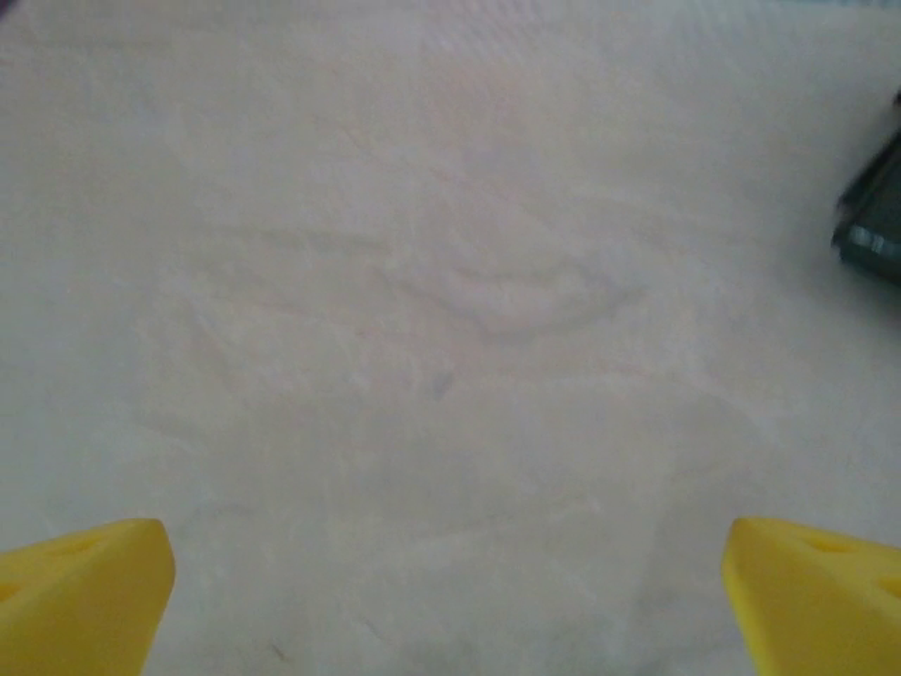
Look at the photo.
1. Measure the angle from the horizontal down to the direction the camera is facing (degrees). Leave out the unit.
57
